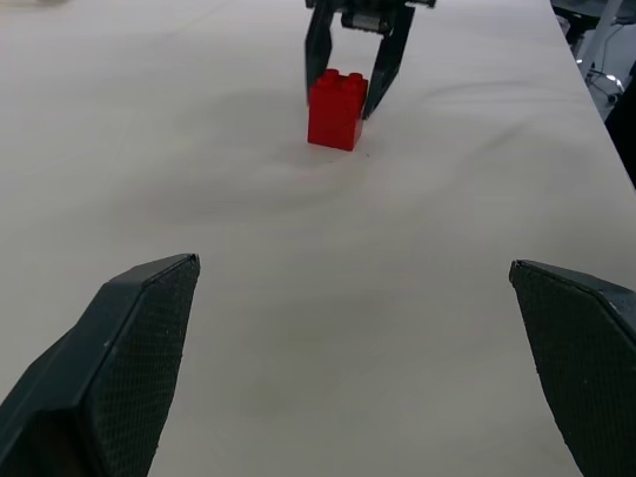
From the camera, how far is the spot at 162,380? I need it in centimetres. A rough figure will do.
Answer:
8
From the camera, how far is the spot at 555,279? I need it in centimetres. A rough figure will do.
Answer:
9
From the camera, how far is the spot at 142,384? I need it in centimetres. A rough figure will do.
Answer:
7
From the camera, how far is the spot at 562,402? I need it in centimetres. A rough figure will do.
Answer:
8
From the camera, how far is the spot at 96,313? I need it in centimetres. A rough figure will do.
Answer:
7
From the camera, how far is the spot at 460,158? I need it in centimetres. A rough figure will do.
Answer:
30
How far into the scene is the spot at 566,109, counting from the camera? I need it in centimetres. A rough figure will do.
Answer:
37
